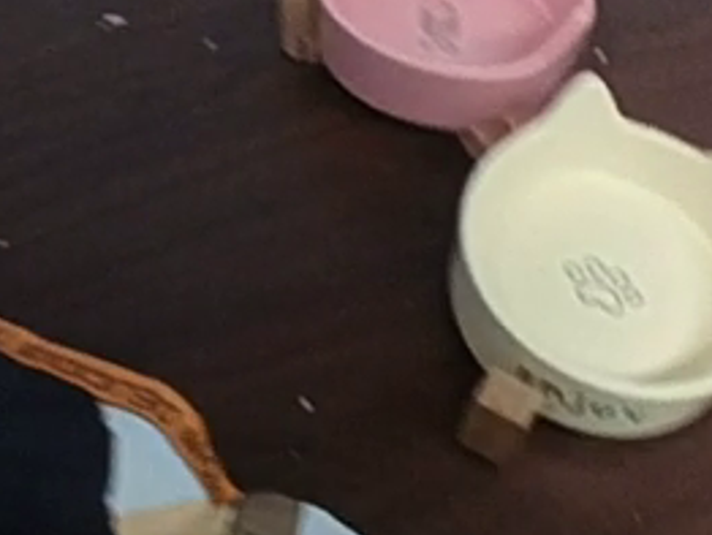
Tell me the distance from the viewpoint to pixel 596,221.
0.365 metres.
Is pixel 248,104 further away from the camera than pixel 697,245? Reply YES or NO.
YES.
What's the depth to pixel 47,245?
0.379 metres.
